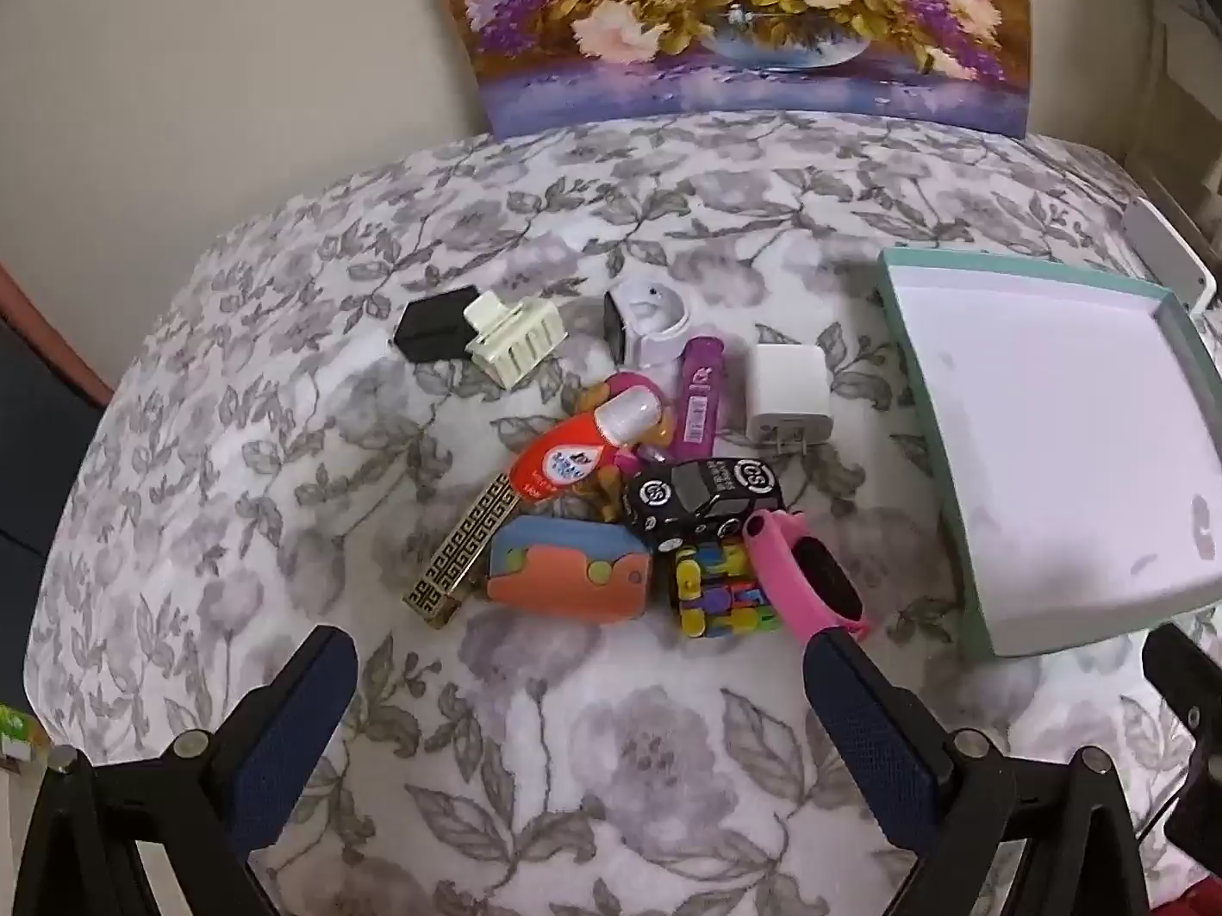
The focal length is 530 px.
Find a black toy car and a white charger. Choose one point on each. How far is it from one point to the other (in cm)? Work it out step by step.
Black toy car: pixel (701, 499), depth ≈ 20.1 cm
White charger: pixel (787, 379), depth ≈ 23.2 cm
Offset across the image ≈ 7.5 cm
Depth offset = 23.2 − 20.1 = 3.1 cm
Distance = √(offset across the image² + depth offset²) = √(7.5² + 3.1²) = 8.1 cm
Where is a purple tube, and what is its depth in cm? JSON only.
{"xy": [701, 363], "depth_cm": 26.7}
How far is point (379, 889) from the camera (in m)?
0.183
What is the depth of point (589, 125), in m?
0.449
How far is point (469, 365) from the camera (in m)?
0.320
